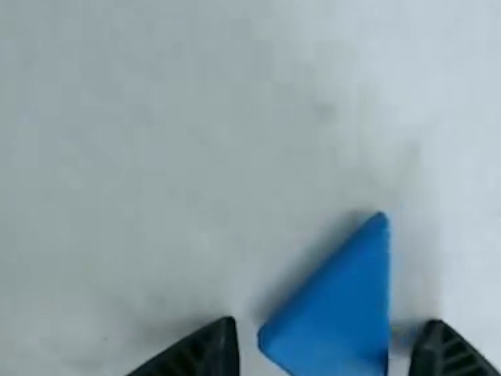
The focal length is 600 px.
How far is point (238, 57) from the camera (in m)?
0.114
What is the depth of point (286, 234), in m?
0.125
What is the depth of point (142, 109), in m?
0.117
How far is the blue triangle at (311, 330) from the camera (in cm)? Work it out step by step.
Real size ≈ 2.7 cm
Edges: (259, 330), (390, 330)
Size in pixels = 390 − 259 = 131 px
Depth = focal length × real size ÷ size in pixels = 600 × 2.7 ÷ 131 = 12.4 cm
